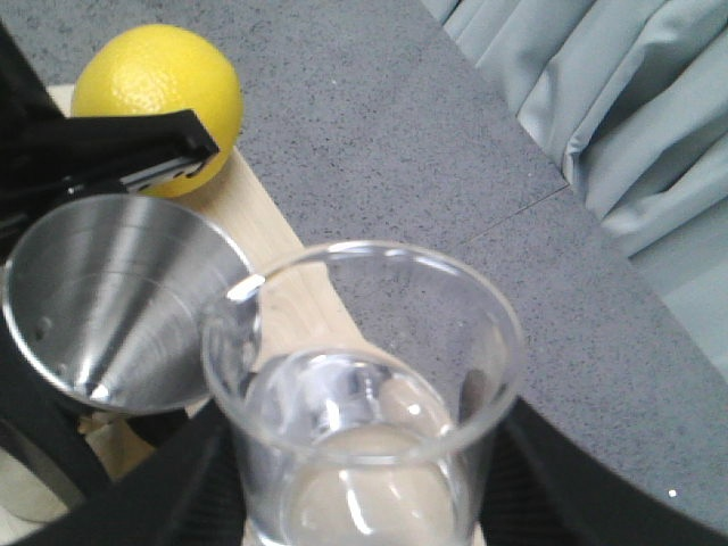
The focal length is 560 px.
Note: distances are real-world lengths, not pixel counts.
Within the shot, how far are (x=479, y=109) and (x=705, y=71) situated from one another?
177 mm

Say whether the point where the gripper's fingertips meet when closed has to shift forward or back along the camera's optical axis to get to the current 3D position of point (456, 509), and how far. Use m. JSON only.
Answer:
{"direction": "back", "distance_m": 0.021}

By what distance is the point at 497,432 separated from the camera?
0.093m

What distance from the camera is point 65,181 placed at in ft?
0.494

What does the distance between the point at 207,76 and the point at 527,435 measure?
19.9cm

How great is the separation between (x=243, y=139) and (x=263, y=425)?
0.274 metres

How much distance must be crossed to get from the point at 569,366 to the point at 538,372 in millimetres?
34

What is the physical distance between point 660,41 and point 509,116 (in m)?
0.145

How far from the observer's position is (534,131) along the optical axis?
0.541m

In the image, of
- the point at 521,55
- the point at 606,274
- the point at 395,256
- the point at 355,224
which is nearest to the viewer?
the point at 395,256

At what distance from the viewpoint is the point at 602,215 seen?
51.9 cm

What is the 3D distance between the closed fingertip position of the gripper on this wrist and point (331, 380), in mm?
11

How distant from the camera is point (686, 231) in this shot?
0.501m

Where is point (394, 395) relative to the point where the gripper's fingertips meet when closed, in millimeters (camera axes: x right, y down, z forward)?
(5, -3, 3)

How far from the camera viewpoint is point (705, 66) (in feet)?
1.377

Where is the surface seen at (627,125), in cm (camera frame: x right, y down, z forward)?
(22.2, -11.5, 48.0)

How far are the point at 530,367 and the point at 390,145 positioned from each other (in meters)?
0.186

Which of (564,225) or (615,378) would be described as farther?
(564,225)

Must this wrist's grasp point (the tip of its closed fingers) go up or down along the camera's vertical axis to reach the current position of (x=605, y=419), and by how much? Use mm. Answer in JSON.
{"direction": "down", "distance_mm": 75}

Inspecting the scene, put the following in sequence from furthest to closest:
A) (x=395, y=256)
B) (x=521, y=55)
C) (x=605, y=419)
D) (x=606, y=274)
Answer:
(x=521, y=55) > (x=606, y=274) > (x=605, y=419) > (x=395, y=256)

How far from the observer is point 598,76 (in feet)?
1.542

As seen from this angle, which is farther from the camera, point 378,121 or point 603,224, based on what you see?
point 603,224

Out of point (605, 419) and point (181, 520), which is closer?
point (181, 520)

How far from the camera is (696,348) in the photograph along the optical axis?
49.3 cm

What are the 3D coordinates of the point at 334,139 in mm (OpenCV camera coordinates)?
(-23, -84, 383)

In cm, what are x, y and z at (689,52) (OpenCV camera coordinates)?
(24.5, -15.8, 42.7)

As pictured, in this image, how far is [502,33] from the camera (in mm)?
520
